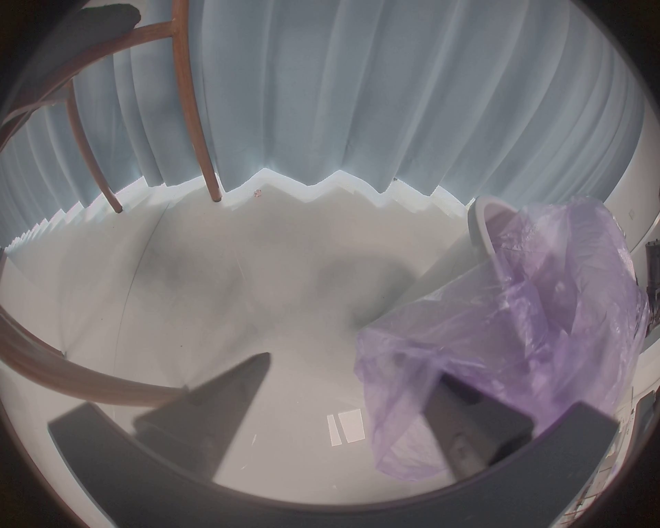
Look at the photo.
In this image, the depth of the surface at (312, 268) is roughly 335 mm.
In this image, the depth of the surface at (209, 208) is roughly 369 mm.
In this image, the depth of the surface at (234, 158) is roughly 324 mm.
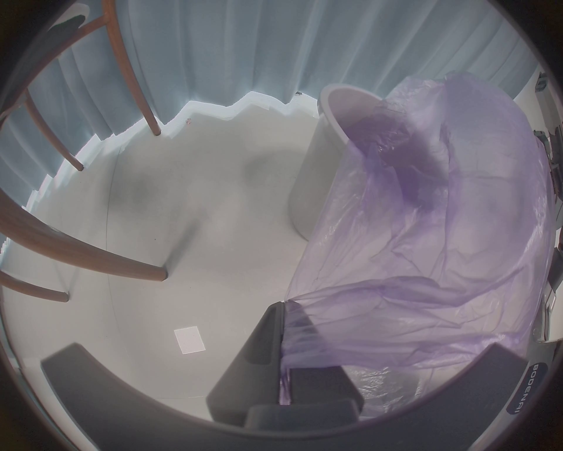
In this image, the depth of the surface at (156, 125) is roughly 310 mm.
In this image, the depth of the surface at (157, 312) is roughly 224 mm.
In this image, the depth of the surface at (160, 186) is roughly 303 mm.
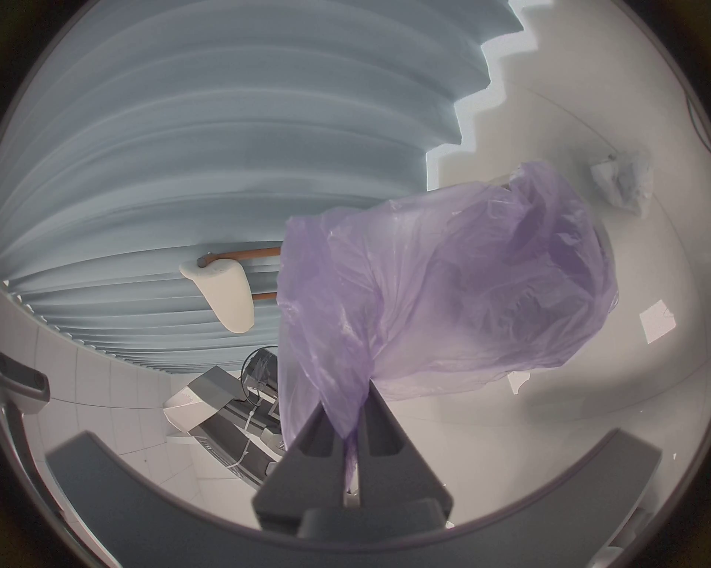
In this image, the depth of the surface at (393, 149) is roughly 474 mm.
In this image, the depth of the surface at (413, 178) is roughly 527 mm.
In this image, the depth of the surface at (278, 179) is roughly 444 mm.
